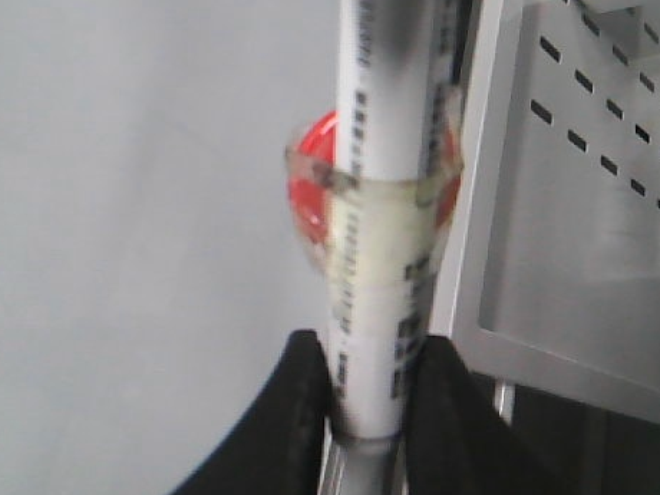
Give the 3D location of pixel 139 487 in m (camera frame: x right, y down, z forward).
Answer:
(-0.060, 0.075, 0.238)

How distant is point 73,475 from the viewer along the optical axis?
0.22m

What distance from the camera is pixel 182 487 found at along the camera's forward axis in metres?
0.07

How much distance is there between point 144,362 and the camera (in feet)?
0.78

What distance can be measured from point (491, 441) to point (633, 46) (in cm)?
44.4

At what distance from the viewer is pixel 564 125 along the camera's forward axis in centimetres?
39.2

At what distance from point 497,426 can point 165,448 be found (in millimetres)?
180

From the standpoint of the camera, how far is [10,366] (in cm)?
21.2

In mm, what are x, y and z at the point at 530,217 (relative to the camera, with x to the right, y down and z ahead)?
(105, -16, 365)

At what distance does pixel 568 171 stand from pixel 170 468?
0.27 metres

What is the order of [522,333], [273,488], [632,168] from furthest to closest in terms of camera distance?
[632,168] > [522,333] > [273,488]

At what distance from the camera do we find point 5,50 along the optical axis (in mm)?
209

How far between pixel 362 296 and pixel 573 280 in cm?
31.8

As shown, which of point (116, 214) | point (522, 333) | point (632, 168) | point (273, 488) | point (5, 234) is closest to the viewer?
point (273, 488)

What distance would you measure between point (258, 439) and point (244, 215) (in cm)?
18.8

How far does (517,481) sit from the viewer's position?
0.248ft

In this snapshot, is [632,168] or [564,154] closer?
[564,154]

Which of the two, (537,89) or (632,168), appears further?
(632,168)

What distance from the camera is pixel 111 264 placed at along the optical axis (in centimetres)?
23.1

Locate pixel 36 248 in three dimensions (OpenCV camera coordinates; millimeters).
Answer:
(-86, 0, 216)

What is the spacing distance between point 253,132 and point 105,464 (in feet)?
0.40

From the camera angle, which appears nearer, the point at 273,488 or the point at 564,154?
the point at 273,488

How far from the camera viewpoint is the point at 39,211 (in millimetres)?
217
